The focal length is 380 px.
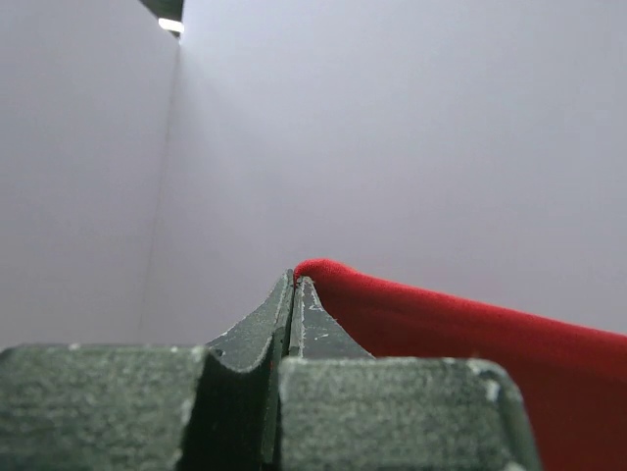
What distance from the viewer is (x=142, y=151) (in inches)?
22.81

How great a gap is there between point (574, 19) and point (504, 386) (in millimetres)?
698

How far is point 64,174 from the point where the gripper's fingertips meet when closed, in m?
0.41

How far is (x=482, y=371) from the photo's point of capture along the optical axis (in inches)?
1.30

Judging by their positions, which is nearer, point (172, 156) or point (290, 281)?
point (290, 281)

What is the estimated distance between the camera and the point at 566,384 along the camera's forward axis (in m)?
0.17

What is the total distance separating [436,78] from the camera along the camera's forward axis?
57.9 centimetres

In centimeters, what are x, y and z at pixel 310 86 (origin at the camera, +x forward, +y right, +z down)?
(60.7, -0.3, -24.0)

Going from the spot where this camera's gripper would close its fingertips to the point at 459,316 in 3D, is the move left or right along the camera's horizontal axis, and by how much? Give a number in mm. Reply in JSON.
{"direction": "right", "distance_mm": 65}

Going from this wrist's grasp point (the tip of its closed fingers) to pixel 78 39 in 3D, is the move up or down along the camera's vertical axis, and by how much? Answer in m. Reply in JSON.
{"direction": "up", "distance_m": 0.244}

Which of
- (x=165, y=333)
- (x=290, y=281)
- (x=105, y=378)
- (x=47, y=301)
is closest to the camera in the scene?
(x=105, y=378)

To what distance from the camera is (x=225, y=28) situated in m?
0.62

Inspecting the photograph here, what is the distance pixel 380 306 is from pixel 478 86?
53.7cm

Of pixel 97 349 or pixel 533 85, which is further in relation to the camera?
pixel 533 85

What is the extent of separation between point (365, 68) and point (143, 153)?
14.46 inches

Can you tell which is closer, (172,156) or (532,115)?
(532,115)

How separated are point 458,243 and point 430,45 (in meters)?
0.30

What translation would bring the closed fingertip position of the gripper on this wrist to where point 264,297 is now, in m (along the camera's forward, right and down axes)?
(0.492, -0.074, 0.082)

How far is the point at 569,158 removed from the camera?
0.56 metres

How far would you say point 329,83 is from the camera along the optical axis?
603 millimetres

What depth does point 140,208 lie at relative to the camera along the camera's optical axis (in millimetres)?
597

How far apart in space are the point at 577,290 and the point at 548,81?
0.31 meters

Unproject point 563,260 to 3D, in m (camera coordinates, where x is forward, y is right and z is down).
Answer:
(0.573, 0.380, 0.034)

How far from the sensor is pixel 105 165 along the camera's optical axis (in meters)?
0.50

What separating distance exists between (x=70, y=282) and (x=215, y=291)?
230 millimetres

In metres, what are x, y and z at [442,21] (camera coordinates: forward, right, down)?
(0.571, 0.196, -0.326)

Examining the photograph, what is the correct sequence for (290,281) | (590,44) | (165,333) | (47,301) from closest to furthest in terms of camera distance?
(290,281) → (47,301) → (590,44) → (165,333)
